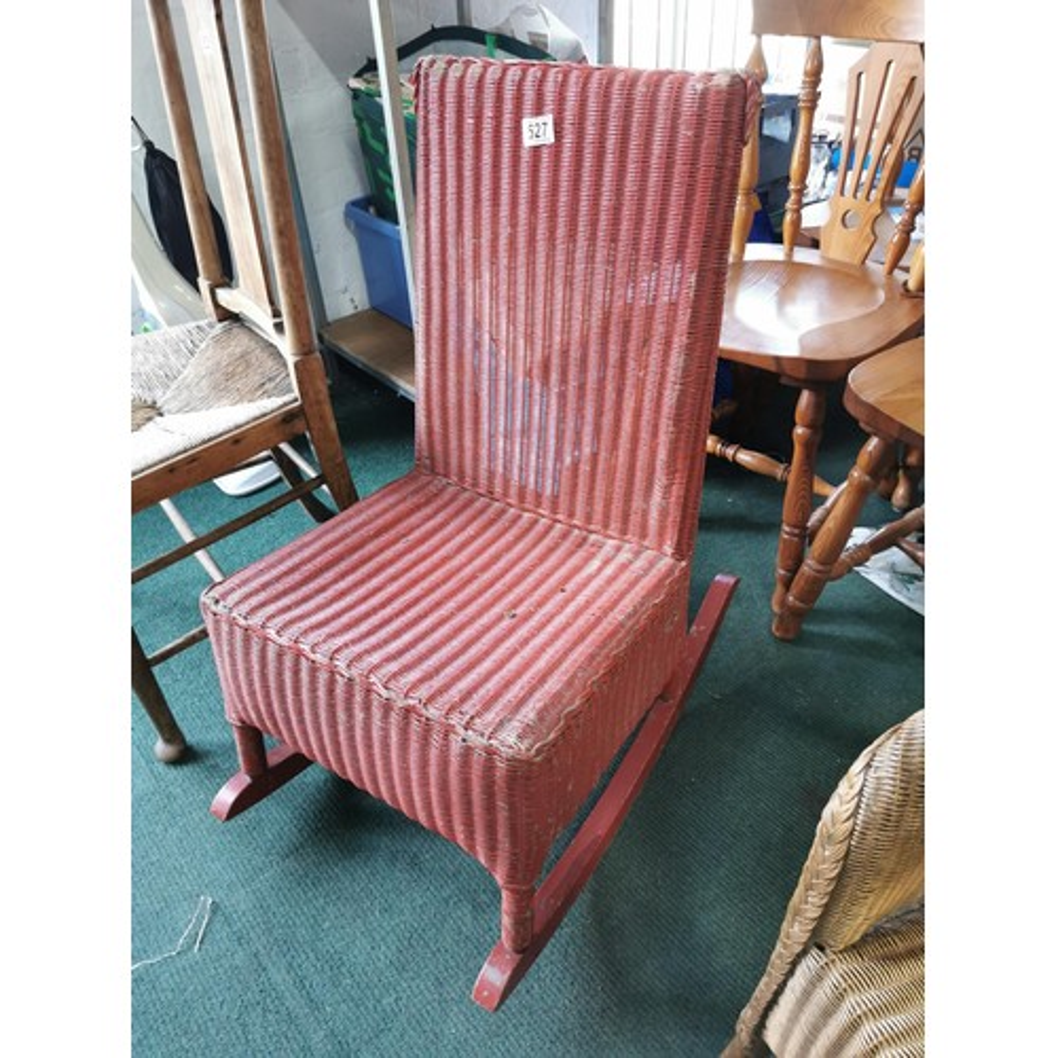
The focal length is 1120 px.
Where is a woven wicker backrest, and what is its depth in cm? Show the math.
Pixel: (572, 286)
Opposite edges: (568, 66), (580, 523)
Size in pixels = sqrt((580 - 568)^2 + (523 - 66)^2) = 457 px
Physical size: about 49.2 cm
Depth = focal length * physical size / size in pixels = 1120 * 49.2 / 457 = 120.6 cm
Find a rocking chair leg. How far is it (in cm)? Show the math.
Pixel: (602, 817)
Opposite edges: (487, 1008), (737, 580)
Size in pixels = sqrt((737 - 487)^2 + (1008 - 580)^2) = 496 px
Physical size: about 55.9 cm
Depth = focal length * physical size / size in pixels = 1120 * 55.9 / 496 = 126.2 cm
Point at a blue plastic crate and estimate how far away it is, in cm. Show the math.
Pixel: (379, 259)
Opposite edges: (358, 199), (409, 326)
Size in pixels = sqrt((409 - 358)^2 + (326 - 199)^2) = 137 px
Physical size: about 25.3 cm
Depth = focal length * physical size / size in pixels = 1120 * 25.3 / 137 = 206.8 cm
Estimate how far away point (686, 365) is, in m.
1.16
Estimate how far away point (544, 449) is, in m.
1.28
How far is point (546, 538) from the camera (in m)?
1.28
